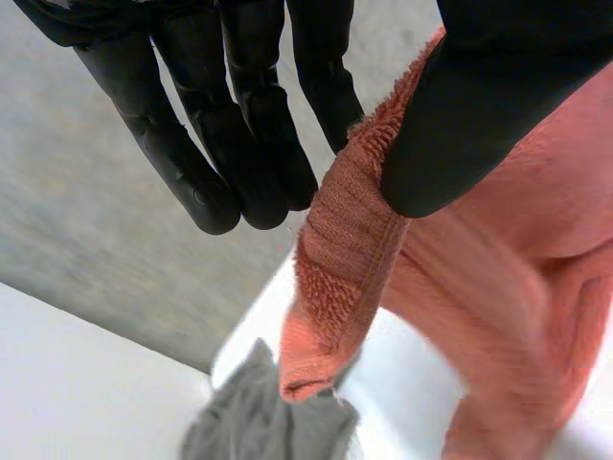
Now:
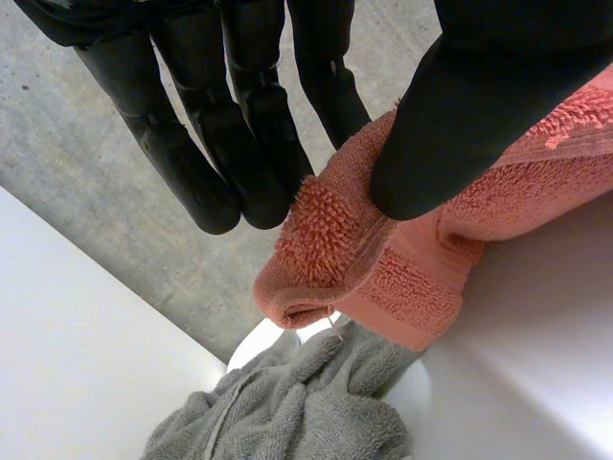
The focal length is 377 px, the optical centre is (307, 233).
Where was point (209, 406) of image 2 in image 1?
[217, 418]
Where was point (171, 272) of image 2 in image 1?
[149, 310]
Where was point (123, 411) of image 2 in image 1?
[151, 436]
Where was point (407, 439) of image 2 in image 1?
[357, 416]
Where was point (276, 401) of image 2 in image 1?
[269, 406]
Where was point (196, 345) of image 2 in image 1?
[182, 364]
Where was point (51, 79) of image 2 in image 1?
[10, 168]
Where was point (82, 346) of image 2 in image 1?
[104, 395]
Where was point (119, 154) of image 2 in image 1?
[86, 223]
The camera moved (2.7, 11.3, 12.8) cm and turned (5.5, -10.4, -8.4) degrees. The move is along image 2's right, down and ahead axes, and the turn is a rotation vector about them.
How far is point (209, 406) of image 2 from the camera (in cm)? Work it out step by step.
Match in image 1: (217, 418)
Lens distortion: small
Corrected for the turn = (217, 418) rotated by (-5.5, 10.4, 8.4) degrees = (255, 447)
Disparity in x = 255 - 209 = 46 px
Pixels from centre = 255 - 307 = -52 px
Depth = (focal length × move right - pixels from centre × move ahead) / disparity = (377 × 2.7 - (-52) × 12.8) / 46 = (1017.9 - (-665.6)) / 46 = 1683.5 / 46 = 36.6 cm
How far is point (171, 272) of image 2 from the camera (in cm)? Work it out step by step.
Match in image 1: (149, 310)
Lens distortion: small
Corrected for the turn = (149, 310) rotated by (-5.5, 10.4, 8.4) degrees = (210, 324)
Disparity in y = 324 - 272 = 52 px
Pixels from centre = 324 - 233 = 91 px
Depth = (focal length × move down - pixels from centre × move ahead) / disparity = (377 × 11.3 - 91 × 12.8) / 52 = (4260.1 - 1164.8) / 52 = 3095.3 / 52 = 59.5 cm
